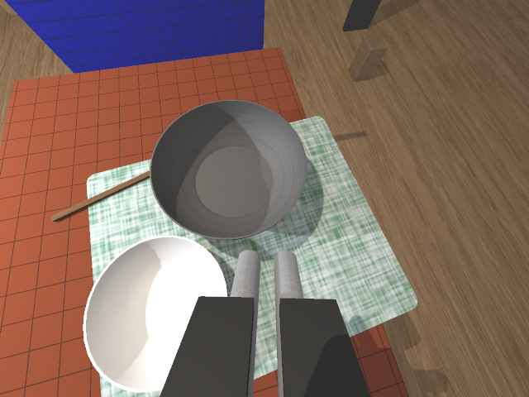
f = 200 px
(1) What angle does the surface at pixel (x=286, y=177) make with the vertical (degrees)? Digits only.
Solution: 45
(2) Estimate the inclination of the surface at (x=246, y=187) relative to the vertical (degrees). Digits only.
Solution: 90
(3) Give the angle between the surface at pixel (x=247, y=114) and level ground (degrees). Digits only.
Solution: 70
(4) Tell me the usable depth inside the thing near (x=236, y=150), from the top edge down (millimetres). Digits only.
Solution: 64
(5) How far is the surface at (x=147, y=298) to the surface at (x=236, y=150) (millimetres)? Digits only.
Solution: 268
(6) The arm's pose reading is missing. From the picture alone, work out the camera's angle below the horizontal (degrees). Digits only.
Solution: 71
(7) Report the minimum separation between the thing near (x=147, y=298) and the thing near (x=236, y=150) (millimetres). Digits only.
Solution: 17
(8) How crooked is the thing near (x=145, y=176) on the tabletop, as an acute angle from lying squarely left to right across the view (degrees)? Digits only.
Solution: 31
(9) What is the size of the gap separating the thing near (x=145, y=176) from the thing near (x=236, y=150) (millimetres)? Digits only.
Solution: 45
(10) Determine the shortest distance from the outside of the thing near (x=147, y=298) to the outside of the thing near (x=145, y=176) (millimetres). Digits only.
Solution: 112
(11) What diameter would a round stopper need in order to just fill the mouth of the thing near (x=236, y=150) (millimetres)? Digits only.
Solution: 215
